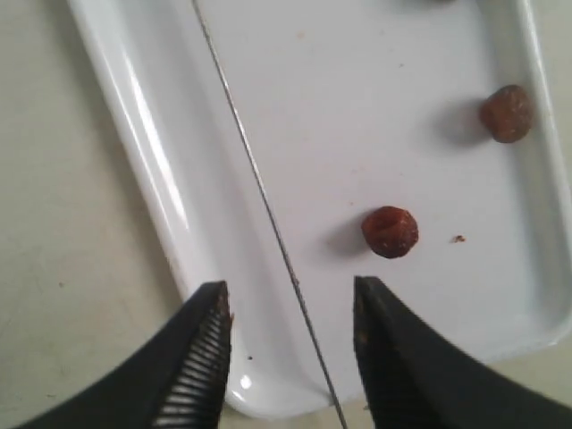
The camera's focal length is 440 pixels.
### Please tell me the depth of the surface at (188,358) as seen from the camera.
A: 3.8 centimetres B: 1.8 centimetres C: 8.0 centimetres D: 0.8 centimetres
C: 8.0 centimetres

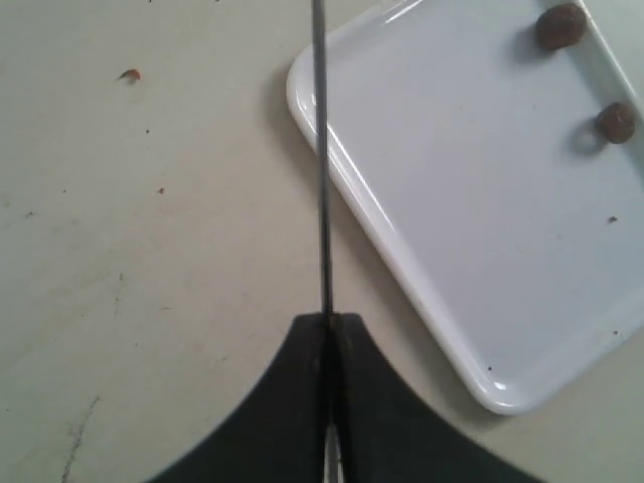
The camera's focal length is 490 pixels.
### Please tell me the depth of the surface at (91,460) as seen from the camera.
A: 15.2 centimetres B: 28.1 centimetres
B: 28.1 centimetres

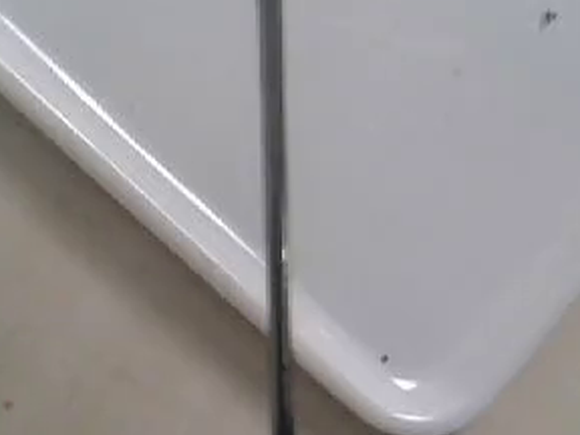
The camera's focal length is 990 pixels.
### Please tell me the depth of the surface at (141,79) as seen from the camera.
A: 29.1 centimetres B: 19.3 centimetres C: 12.7 centimetres D: 44.0 centimetres
A: 29.1 centimetres

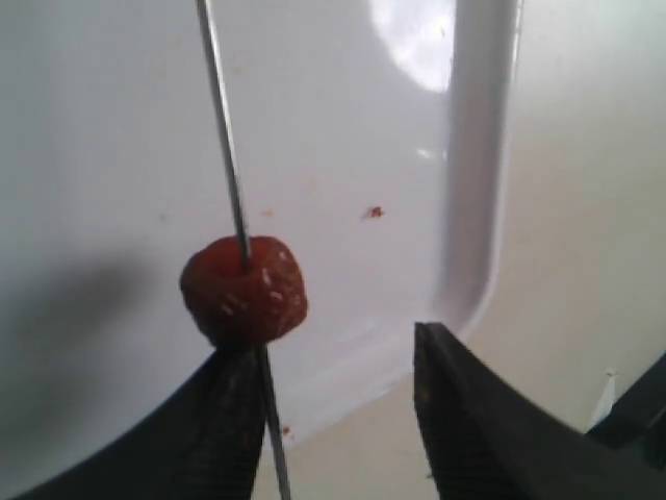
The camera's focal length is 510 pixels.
### Please tell me the depth of the surface at (456,197) as seen from the camera.
A: 8.3 centimetres B: 17.6 centimetres
B: 17.6 centimetres

